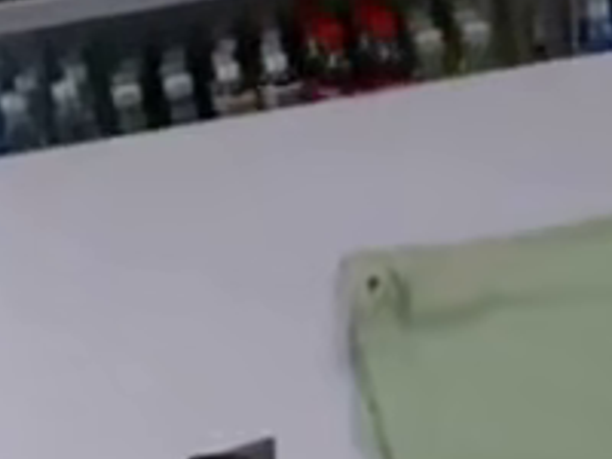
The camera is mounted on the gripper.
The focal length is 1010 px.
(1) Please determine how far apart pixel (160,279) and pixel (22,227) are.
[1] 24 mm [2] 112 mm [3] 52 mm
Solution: [2] 112 mm
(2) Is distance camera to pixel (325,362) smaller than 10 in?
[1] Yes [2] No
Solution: [2] No
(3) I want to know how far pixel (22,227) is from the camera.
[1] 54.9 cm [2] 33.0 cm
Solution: [1] 54.9 cm
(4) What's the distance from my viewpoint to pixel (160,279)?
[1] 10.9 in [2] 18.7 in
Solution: [2] 18.7 in
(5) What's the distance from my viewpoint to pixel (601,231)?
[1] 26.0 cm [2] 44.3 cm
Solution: [2] 44.3 cm
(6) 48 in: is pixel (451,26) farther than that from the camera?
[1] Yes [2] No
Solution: [1] Yes
